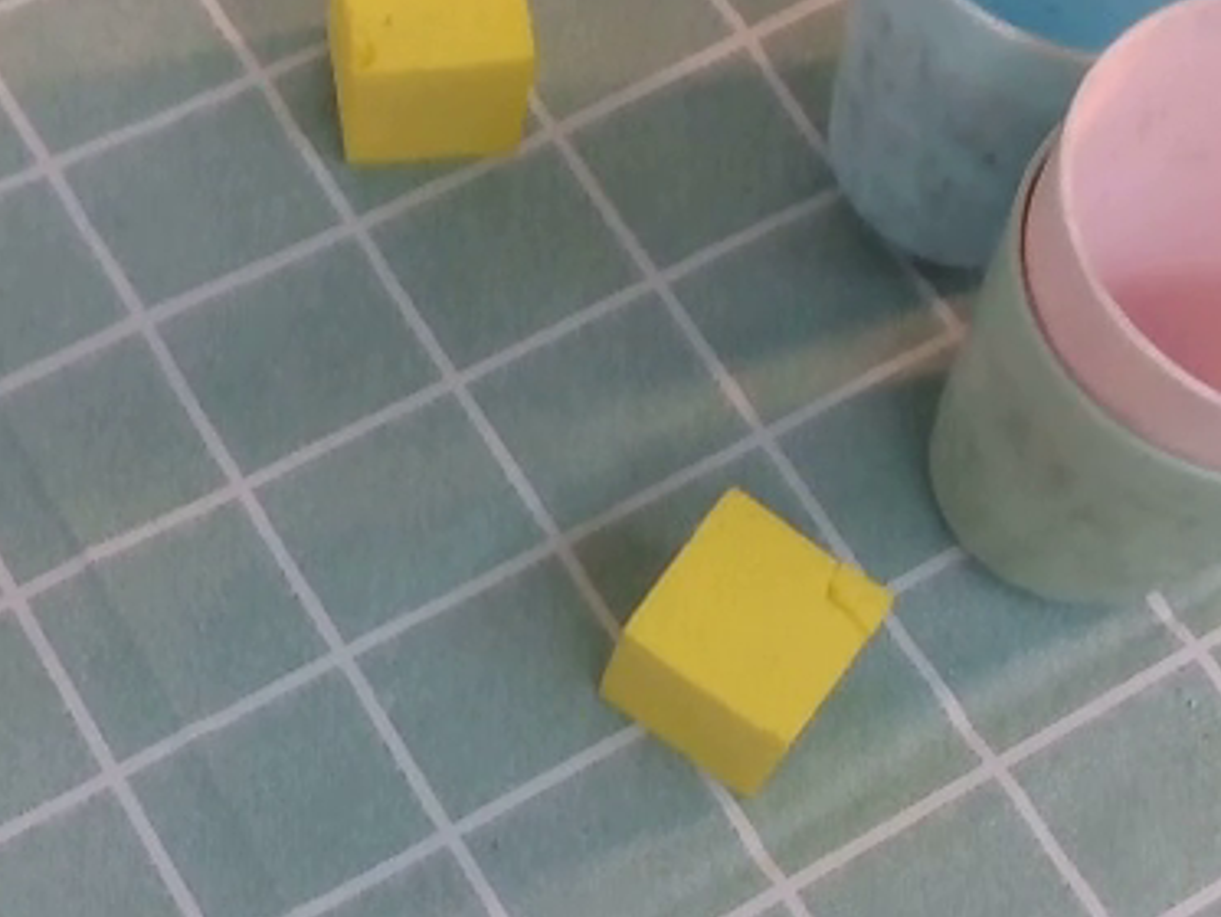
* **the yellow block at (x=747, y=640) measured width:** 3cm.
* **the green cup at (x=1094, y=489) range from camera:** 33cm.
